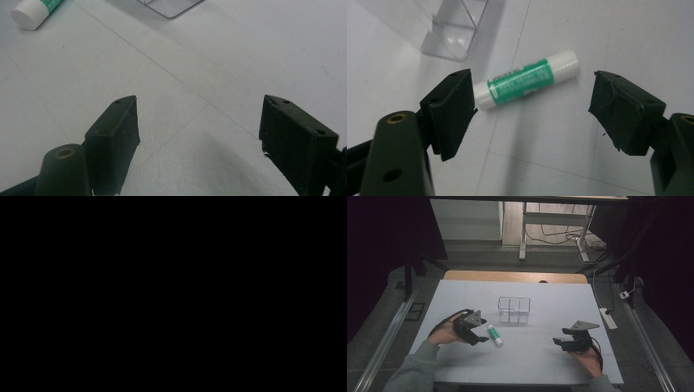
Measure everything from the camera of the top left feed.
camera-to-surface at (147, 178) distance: 5.3 inches
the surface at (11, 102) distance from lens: 7.2 inches
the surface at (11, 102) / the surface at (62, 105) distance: 1.8 inches
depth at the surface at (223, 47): 7.6 inches
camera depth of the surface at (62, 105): 6.9 inches
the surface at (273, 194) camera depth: 4.7 inches
